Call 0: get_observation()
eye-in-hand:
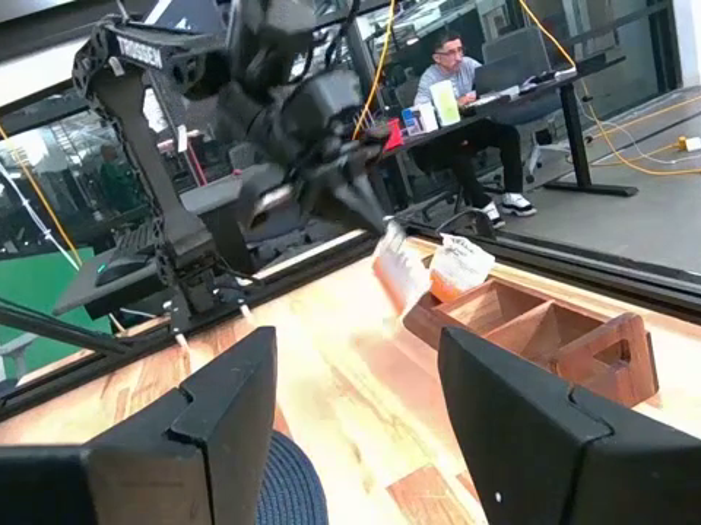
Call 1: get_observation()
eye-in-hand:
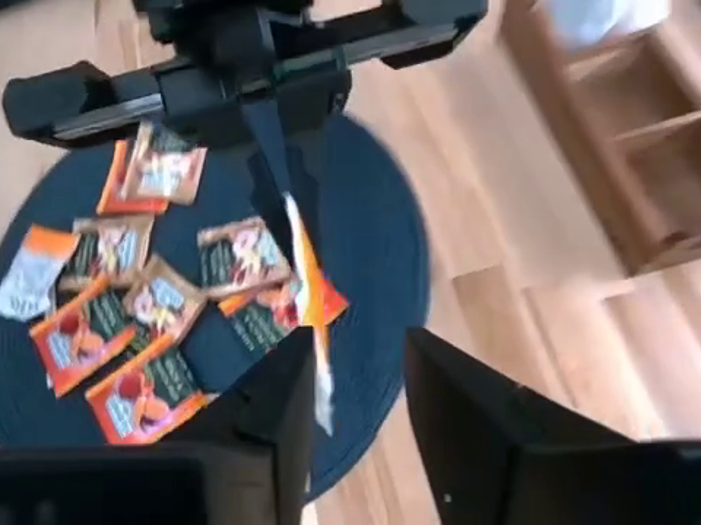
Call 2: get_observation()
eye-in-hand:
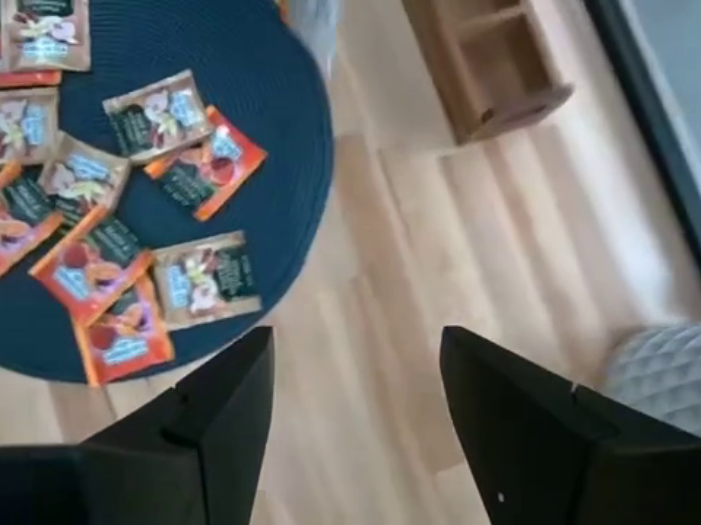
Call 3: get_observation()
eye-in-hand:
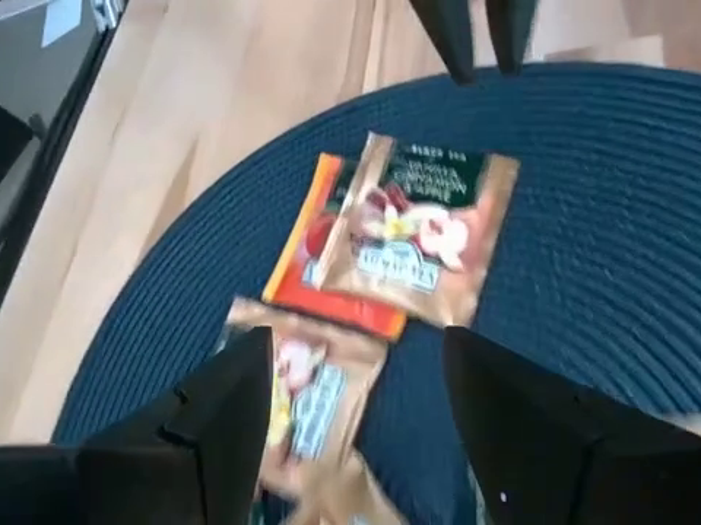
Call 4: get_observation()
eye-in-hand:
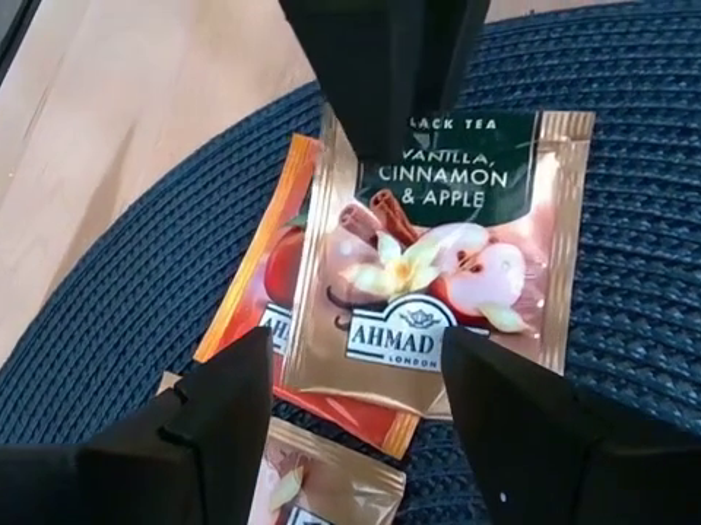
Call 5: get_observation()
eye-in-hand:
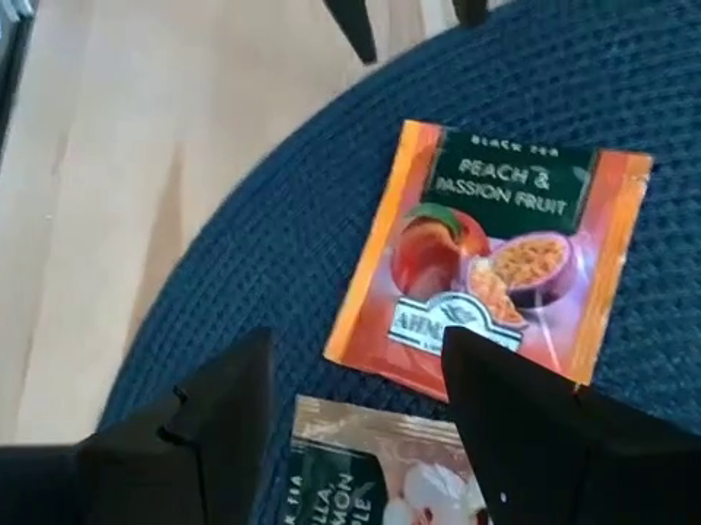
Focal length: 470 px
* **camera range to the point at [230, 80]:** 0.2 m.
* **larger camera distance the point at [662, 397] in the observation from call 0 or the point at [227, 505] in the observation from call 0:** The point at [662, 397] in the observation from call 0.
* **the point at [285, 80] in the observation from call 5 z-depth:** 0.2 m.
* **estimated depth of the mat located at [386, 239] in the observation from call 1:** 0.4 m.
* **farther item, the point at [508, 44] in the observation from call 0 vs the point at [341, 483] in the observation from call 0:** The point at [508, 44] in the observation from call 0.
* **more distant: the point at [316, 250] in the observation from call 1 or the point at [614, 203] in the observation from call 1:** The point at [614, 203] in the observation from call 1.
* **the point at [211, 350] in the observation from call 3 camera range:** 0.2 m.
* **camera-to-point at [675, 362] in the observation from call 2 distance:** 0.3 m.
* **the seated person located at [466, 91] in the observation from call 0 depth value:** 3.0 m.
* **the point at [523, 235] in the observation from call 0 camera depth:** 3.1 m.
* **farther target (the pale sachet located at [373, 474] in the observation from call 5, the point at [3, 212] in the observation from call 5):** The point at [3, 212] in the observation from call 5.
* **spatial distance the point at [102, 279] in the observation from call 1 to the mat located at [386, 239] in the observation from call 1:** 0.2 m.
